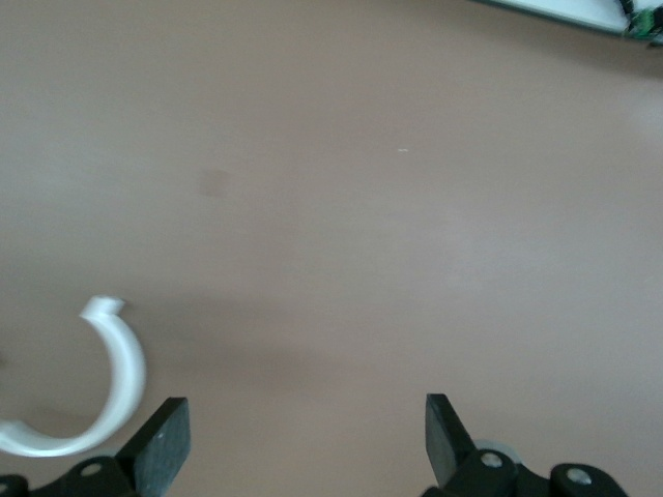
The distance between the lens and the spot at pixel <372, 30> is 45.3 cm.
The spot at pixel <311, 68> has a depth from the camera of 45.0 cm.
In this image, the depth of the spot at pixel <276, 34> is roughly 44.9 cm.
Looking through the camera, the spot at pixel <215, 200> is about 44.4 cm away.
